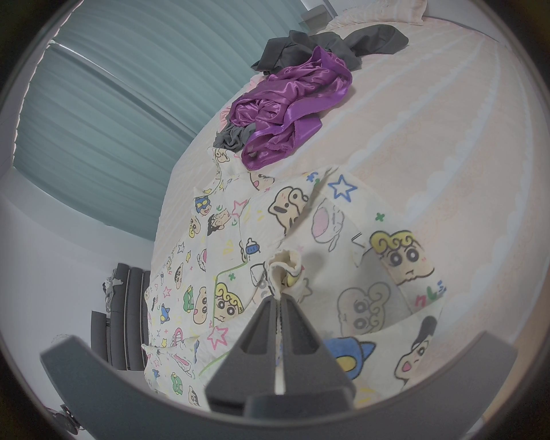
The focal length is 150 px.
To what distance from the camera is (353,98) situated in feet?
0.568

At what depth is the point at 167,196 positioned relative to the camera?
28.60 inches

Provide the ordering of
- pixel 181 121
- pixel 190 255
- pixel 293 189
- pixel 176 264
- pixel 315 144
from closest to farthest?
pixel 293 189, pixel 315 144, pixel 190 255, pixel 176 264, pixel 181 121

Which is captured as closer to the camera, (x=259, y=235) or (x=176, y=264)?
(x=259, y=235)

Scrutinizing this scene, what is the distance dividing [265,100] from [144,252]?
2.327m

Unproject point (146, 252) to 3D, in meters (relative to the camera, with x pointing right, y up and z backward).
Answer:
(-1.764, -0.446, -1.616)

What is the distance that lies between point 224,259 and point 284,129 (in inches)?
7.79

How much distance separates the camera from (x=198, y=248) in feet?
0.825

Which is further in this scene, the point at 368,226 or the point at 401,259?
the point at 368,226

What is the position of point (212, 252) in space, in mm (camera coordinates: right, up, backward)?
(-91, -47, -205)

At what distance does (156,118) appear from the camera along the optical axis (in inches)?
37.08

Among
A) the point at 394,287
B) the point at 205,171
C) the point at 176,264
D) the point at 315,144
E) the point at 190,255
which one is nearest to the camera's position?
the point at 394,287

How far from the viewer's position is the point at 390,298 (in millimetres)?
76

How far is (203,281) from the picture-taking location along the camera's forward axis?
0.203 metres

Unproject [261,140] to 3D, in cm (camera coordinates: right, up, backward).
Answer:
(-2.1, 12.6, -21.7)

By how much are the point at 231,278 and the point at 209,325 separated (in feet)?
0.230

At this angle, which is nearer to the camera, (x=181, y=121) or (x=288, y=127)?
(x=288, y=127)

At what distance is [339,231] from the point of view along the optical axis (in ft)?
0.390

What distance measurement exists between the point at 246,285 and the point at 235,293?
0.017 m

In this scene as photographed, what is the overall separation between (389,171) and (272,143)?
0.537ft

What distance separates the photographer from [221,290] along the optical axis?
0.155m

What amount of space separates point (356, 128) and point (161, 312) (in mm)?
478

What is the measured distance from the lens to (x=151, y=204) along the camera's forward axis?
1.482m
